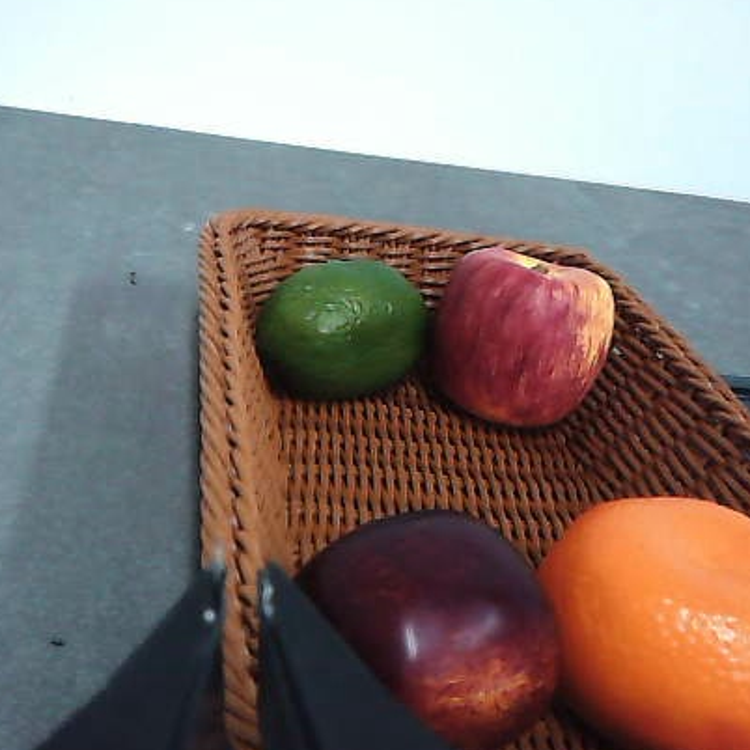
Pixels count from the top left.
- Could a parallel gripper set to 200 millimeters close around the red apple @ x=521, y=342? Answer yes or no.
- Yes.
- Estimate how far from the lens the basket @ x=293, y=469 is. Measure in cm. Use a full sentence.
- The distance from the camera to the basket @ x=293, y=469 is 32.3 centimeters.
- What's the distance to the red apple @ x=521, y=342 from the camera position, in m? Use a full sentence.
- The distance between the lens and the red apple @ x=521, y=342 is 0.332 meters.
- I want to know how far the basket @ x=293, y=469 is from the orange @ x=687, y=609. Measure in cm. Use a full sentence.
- distance from the basket @ x=293, y=469 to the orange @ x=687, y=609 is roughly 14.7 centimeters
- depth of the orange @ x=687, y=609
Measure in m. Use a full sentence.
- The orange @ x=687, y=609 sits 0.208 meters from the camera.
